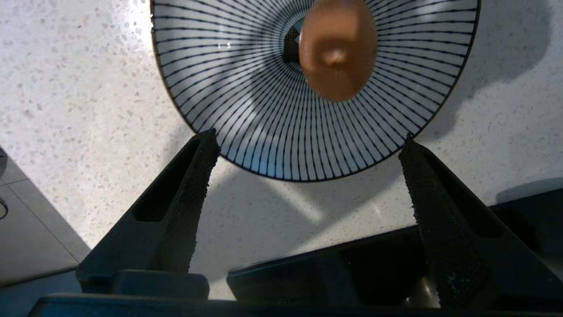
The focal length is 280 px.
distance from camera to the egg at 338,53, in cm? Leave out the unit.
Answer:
14.7
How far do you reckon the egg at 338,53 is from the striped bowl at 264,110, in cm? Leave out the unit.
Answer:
6.8
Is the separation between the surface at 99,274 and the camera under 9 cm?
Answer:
Yes
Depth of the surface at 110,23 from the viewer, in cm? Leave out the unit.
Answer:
16.8
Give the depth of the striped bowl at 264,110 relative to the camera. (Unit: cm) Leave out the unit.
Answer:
19.7
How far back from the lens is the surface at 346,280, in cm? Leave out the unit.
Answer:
30.2
